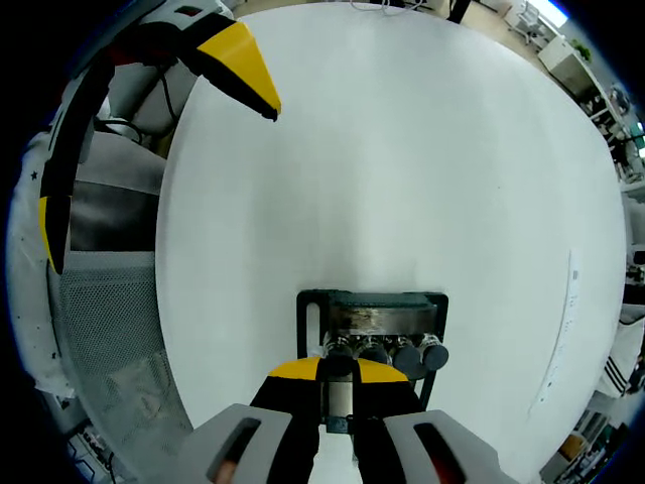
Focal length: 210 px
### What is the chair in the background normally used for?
Sitting on

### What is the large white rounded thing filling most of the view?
It is a white tabletop.

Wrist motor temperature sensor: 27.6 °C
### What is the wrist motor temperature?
27.6 °C

### How far away does the point at <185, 296> sit from the point where this was shot?
19.1 centimeters

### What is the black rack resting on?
The black rack is on the white table.

